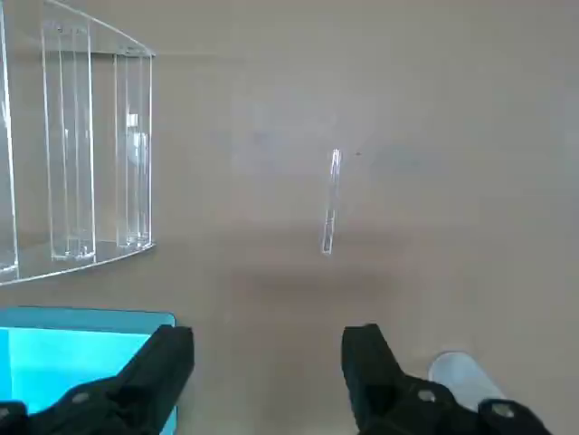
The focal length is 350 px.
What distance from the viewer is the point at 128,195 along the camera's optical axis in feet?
1.926

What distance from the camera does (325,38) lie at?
0.549m

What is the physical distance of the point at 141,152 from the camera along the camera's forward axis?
57.7cm

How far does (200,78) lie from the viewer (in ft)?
1.836

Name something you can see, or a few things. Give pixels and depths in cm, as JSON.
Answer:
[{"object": "rack", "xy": [76, 154], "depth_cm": 57.7}, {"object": "thermometer", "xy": [329, 202], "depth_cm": 58.5}]

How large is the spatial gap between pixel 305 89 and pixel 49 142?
1.421 ft

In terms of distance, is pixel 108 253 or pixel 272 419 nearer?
pixel 108 253

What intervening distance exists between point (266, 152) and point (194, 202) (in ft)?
0.479

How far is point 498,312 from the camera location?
1.992ft

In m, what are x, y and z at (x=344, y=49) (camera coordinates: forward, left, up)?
(0.550, -0.082, 0.272)

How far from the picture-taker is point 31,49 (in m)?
0.557

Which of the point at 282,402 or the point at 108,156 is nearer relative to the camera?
the point at 108,156

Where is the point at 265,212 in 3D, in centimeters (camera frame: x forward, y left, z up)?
(58.8, 4.5, 1.5)

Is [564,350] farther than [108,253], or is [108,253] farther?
[564,350]

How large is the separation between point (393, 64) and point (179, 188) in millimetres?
401

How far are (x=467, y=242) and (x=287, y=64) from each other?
16.48 inches

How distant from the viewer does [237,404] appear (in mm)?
638

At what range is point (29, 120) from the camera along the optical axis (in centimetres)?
57.2
